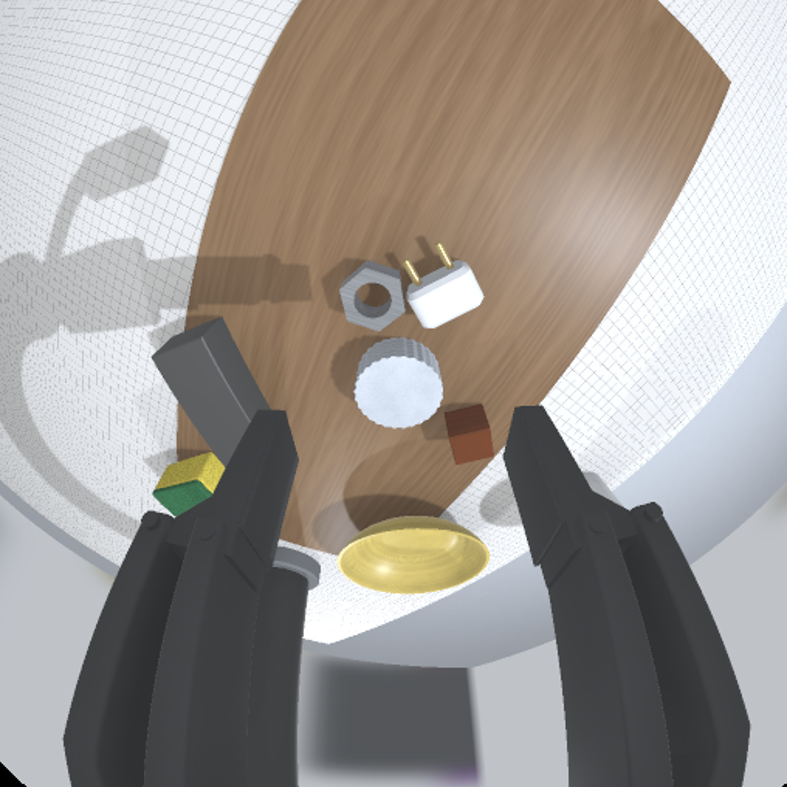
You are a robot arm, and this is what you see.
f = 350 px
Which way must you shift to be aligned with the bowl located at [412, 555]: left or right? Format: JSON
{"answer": "right"}
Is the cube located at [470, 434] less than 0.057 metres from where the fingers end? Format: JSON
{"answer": false}
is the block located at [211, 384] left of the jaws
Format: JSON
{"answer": true}
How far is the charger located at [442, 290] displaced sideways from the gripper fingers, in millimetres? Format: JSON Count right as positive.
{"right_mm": 22}
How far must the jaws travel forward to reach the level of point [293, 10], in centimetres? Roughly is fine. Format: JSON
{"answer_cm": 12}
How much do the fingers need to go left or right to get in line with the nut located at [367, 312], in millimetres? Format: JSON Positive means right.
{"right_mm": -17}
